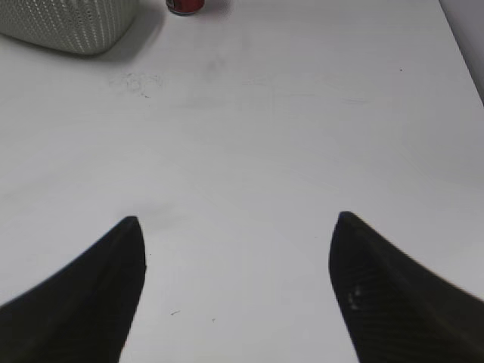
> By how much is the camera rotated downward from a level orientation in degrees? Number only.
57
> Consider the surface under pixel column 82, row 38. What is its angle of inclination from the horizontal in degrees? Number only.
85
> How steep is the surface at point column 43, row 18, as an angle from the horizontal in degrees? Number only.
89
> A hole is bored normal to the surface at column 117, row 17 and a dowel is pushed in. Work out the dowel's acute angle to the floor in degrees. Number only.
12
